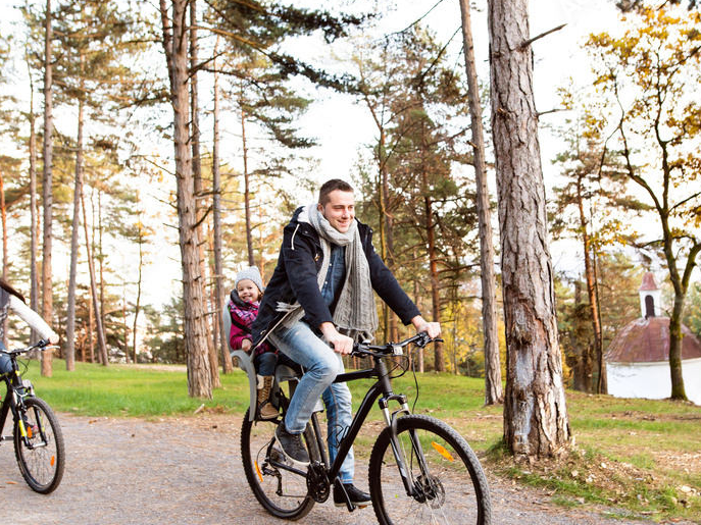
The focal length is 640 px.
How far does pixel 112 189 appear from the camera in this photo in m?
32.2

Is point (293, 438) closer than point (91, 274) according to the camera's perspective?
Yes

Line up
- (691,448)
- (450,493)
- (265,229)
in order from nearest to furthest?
(450,493), (691,448), (265,229)

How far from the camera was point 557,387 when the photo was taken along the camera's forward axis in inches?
205

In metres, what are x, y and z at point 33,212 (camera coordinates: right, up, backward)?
(-10.96, 1.71, -22.81)

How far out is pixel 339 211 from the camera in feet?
12.1

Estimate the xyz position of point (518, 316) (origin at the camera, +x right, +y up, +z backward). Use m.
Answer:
(1.42, -0.46, -5.28)

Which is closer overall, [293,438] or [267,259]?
[293,438]

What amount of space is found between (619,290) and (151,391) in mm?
27352

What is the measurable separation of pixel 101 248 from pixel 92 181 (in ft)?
38.3

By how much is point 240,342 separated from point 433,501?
6.44ft

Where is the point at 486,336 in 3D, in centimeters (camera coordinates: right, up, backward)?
(275, -151, -1273)

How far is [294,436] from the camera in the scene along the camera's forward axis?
3.96 meters

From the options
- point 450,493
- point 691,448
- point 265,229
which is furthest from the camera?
point 265,229

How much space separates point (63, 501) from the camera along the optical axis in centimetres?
465

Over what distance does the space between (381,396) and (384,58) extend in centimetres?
1319

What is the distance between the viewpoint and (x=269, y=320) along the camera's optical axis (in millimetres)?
3819

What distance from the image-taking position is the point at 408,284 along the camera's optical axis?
2790 centimetres

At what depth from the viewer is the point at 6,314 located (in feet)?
18.9

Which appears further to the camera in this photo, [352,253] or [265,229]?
[265,229]

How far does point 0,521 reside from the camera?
4.15m

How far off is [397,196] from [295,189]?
5.56m

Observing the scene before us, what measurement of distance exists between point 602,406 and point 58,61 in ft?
57.4
